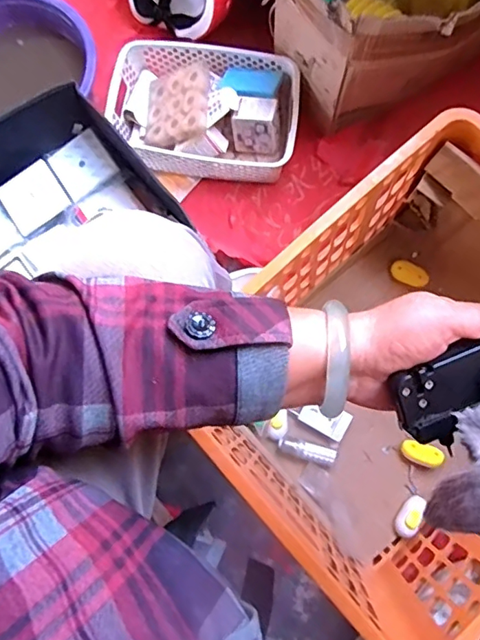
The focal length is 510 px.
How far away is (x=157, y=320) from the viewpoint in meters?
0.303

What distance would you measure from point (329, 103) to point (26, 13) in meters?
0.519

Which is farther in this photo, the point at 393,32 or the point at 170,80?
the point at 170,80

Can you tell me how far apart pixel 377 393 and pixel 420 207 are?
499 millimetres

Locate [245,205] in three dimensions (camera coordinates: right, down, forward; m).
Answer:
(0.010, -0.197, 0.872)

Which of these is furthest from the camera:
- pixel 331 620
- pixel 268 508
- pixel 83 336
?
pixel 331 620

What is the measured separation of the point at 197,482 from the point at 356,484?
24.6 centimetres

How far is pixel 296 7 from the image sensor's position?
71.4 centimetres

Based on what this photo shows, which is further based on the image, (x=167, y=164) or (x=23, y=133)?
(x=167, y=164)

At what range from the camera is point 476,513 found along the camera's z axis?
296 millimetres

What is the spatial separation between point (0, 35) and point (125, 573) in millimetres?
935

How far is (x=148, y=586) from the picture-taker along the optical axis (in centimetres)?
27.6

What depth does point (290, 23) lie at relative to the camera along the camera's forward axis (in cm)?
75.1

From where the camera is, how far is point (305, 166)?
0.860 meters

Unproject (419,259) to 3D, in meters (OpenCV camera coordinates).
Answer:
(0.292, -0.099, 0.807)

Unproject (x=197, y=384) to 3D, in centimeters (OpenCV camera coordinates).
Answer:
(-2.4, 3.7, 29.9)

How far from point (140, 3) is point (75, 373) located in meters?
0.877

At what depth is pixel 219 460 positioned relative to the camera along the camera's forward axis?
0.510 meters

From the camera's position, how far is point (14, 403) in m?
0.267

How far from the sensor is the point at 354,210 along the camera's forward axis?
0.569m

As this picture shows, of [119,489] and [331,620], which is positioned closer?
[119,489]

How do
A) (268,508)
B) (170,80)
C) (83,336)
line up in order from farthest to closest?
1. (170,80)
2. (268,508)
3. (83,336)

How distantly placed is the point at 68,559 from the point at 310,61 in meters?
0.740
